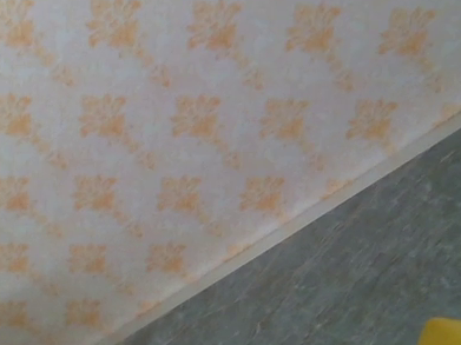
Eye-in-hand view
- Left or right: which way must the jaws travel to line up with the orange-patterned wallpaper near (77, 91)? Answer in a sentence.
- Relative to the gripper, the orange-patterned wallpaper near (77, 91) is on the left.
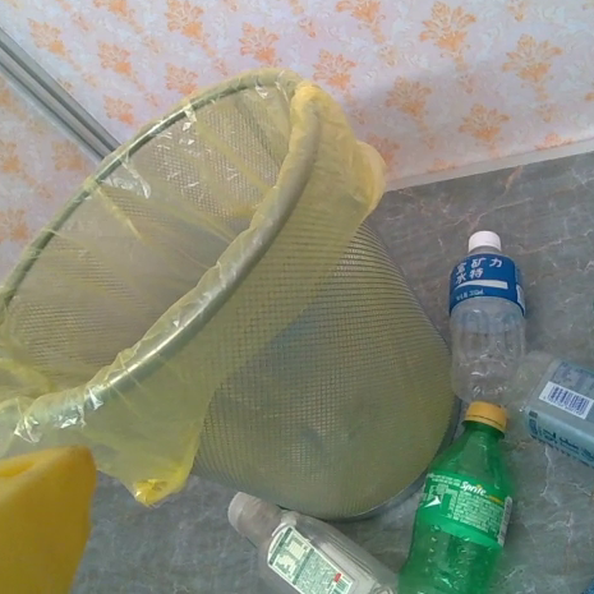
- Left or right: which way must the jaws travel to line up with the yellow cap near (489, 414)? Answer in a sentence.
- Relative to the gripper, the yellow cap near (489, 414) is on the right.
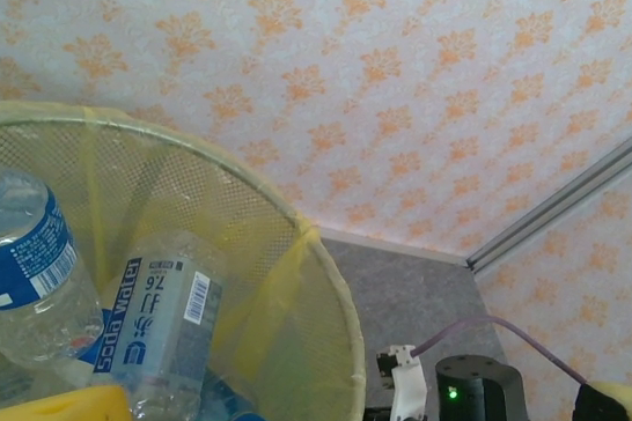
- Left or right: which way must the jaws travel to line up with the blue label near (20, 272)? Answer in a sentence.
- Relative to the gripper, the blue label near (20, 272) is on the left.
